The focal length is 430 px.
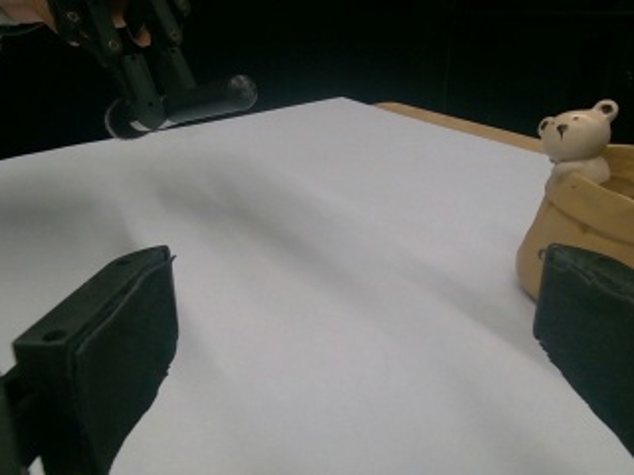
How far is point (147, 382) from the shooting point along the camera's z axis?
0.261 ft

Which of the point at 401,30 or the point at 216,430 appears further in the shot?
the point at 401,30

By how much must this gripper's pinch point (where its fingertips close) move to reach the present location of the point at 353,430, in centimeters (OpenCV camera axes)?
(0.6, 7.3, 6.3)

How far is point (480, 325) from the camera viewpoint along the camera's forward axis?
22.6 centimetres

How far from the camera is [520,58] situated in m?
1.33

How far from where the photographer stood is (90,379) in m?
0.06

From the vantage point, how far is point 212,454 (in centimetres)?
17.0

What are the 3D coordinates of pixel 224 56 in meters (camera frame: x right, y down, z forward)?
(-0.220, -0.433, 1.026)

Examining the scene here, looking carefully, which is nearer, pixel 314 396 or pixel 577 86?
pixel 314 396

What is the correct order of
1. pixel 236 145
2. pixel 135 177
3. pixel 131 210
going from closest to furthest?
pixel 131 210
pixel 135 177
pixel 236 145

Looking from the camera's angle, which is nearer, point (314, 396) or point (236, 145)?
point (314, 396)

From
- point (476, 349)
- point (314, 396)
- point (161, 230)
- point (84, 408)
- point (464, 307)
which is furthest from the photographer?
point (161, 230)

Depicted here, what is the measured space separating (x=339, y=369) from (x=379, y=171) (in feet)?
0.85

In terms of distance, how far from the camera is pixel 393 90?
1475 mm

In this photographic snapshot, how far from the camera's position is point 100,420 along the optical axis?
0.06 m

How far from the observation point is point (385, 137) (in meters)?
0.52

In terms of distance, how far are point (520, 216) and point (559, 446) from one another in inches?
7.90

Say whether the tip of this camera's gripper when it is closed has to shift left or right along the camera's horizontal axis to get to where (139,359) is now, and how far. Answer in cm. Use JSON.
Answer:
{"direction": "left", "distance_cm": 4.1}

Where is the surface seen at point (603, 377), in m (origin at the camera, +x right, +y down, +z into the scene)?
(0.051, 0.025, 0.075)

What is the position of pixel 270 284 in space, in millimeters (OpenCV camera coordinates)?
(-29, 29, 267)

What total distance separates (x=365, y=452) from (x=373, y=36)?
53.44 inches

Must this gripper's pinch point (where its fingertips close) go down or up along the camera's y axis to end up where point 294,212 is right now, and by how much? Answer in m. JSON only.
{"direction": "up", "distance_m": 0.027}

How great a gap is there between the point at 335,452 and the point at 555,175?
0.528 feet

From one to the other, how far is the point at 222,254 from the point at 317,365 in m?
0.12

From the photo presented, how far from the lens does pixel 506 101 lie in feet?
4.65

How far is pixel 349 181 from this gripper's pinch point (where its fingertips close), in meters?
0.30

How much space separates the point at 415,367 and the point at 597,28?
1.20 metres
